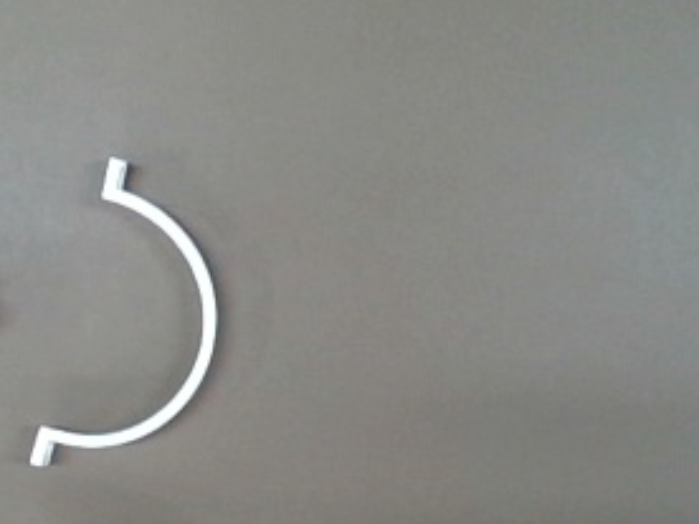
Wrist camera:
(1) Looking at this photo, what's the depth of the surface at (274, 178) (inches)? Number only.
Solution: 24.6
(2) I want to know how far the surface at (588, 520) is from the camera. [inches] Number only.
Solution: 25.3
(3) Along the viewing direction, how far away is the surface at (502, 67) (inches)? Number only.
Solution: 25.2
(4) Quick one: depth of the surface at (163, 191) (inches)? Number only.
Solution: 24.4
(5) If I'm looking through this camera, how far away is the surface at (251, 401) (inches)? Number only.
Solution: 24.5
